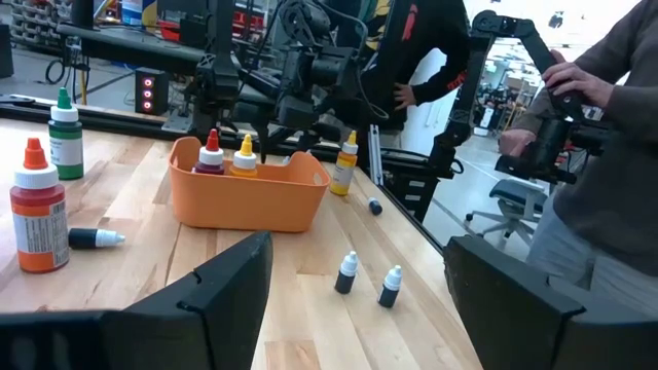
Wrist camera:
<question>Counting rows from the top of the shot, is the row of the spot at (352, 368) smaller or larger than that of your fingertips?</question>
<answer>Larger</answer>
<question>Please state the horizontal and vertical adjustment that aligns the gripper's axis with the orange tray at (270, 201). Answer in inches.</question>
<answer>Left by 3.6 inches, down by 4.3 inches</answer>
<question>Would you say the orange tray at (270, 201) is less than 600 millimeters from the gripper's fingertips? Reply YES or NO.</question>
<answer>YES</answer>
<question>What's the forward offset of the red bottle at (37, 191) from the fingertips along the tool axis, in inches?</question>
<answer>6.6 inches</answer>
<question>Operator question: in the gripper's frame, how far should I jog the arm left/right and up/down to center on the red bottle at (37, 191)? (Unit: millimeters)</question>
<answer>Left by 263 millimeters, down by 44 millimeters</answer>
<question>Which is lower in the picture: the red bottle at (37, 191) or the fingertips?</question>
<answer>The fingertips</answer>
